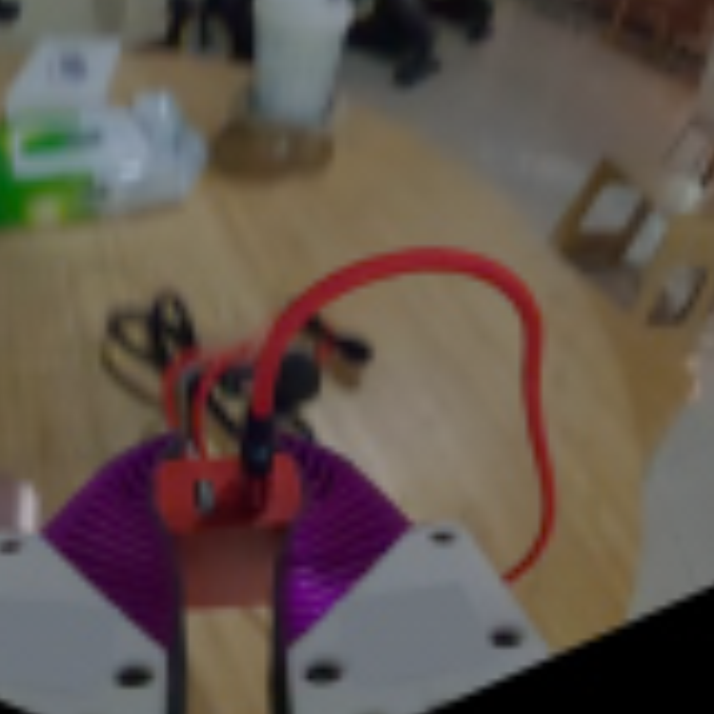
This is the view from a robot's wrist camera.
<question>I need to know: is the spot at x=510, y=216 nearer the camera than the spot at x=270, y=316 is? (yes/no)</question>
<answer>No.</answer>
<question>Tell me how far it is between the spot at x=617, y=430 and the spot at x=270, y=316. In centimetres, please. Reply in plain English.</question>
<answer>The straight-line distance between the spot at x=617, y=430 and the spot at x=270, y=316 is 25.5 cm.</answer>
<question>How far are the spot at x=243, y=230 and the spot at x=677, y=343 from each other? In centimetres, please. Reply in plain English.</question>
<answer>The 3D distance between the spot at x=243, y=230 and the spot at x=677, y=343 comes to 171.1 cm.</answer>
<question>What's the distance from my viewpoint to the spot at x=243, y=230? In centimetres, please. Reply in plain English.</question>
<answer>The spot at x=243, y=230 is at a depth of 43.4 cm.</answer>
